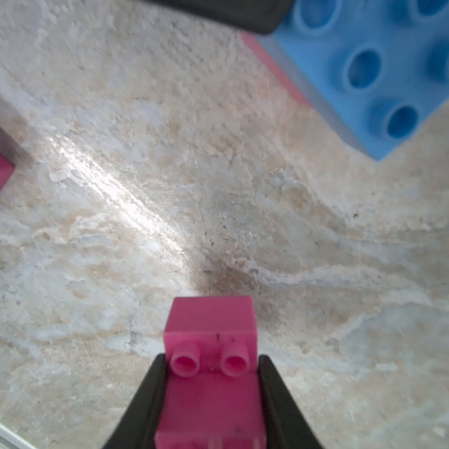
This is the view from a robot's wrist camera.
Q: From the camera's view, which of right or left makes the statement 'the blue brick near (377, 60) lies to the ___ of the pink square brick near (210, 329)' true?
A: Right.
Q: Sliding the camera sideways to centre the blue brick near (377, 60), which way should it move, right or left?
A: Right.
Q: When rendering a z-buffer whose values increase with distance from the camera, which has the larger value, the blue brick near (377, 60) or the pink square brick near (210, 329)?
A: The pink square brick.
